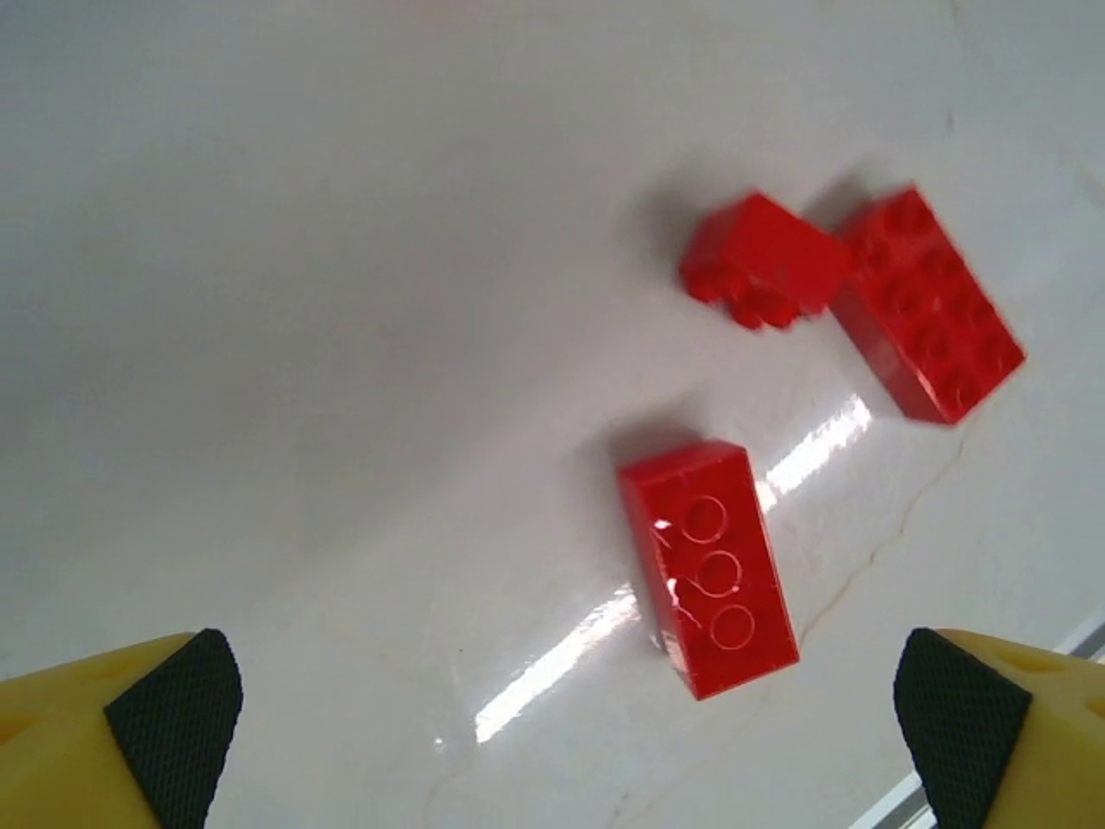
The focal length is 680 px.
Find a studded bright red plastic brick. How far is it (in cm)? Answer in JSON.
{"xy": [934, 337], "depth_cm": 18.9}
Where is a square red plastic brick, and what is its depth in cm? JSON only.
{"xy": [757, 259], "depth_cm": 16.7}
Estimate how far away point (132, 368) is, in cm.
17.3
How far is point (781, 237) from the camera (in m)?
0.167
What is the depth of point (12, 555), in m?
0.172
